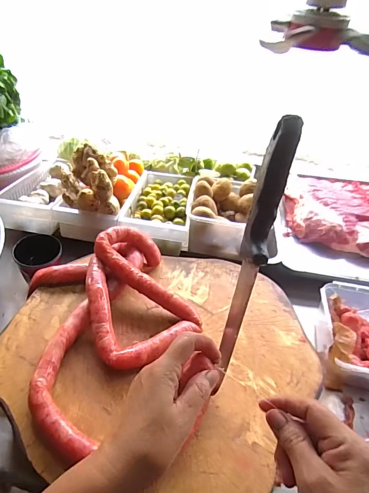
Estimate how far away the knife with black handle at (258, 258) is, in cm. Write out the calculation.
Opposite edges: (292, 114), (223, 375)
Real size ~ 25.7 cm
Size in the image = sqrt((292 - 223)**2 + (375 - 114)**2) = 270 px
Focal length ~ 340 px
Distance = focal length * real size / size in the image = 340 * 25.7 / 270 = 32.4 cm
